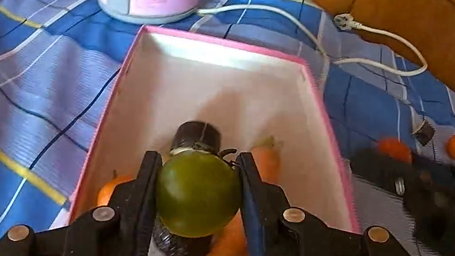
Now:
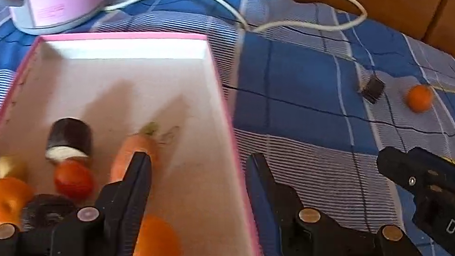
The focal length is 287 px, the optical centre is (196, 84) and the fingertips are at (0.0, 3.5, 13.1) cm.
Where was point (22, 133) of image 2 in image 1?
[125, 126]
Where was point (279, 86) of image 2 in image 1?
[354, 118]
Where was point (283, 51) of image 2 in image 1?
[357, 87]
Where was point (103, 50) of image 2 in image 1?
[207, 54]
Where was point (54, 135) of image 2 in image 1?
[188, 137]
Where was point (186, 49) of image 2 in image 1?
[285, 70]
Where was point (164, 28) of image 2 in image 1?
[261, 43]
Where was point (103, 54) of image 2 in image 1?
[206, 58]
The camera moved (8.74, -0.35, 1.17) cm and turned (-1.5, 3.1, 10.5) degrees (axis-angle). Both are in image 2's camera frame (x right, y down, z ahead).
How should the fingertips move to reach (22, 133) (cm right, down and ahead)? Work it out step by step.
Match in image 1: (125, 126)
Lens distortion: too large to triangulate
Depth by eye ≈ 21.0 cm
Right of the camera ≈ -14.9 cm
Down from the camera ≈ 4.2 cm
From the fingertips = (right, down, depth) − fingertips = (-14.9, 4.2, 21.0) − (0.0, 3.5, 13.1) = (-14.9, 0.7, 7.9) cm
Between the fingers? no
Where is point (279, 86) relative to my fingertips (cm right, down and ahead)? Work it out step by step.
Match in image 1: (354, 118)
Lens distortion: too large to triangulate
Depth by eye ≈ 30.8 cm
Right of the camera ≈ 9.1 cm
Down from the camera ≈ 0.2 cm
From the fingertips = (right, down, depth) − fingertips = (9.1, 0.2, 30.8) − (0.0, 3.5, 13.1) = (9.1, -3.3, 17.7) cm
Between the fingers? no
